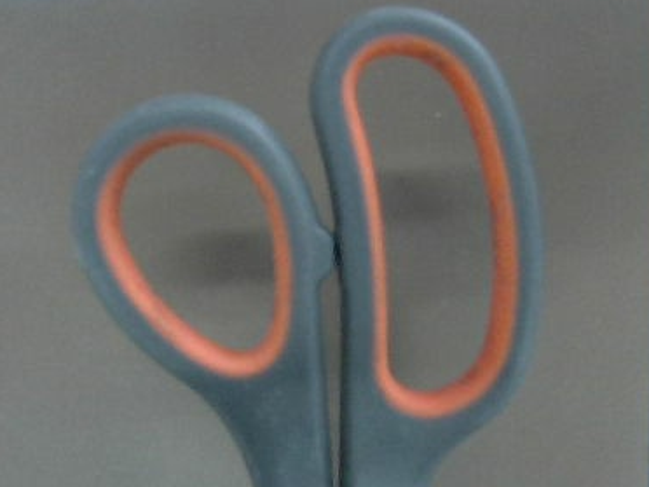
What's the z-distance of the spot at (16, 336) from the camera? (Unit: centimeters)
Around 18.3 centimeters.
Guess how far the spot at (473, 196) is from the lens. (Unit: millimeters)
Around 195 millimeters.
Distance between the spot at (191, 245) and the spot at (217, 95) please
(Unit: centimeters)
Around 3.5 centimeters.
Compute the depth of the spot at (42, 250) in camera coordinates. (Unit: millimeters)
Around 182 millimeters.
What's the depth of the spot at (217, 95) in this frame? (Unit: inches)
Around 7.2 inches.
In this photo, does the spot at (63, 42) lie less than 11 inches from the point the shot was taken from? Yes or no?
Yes.
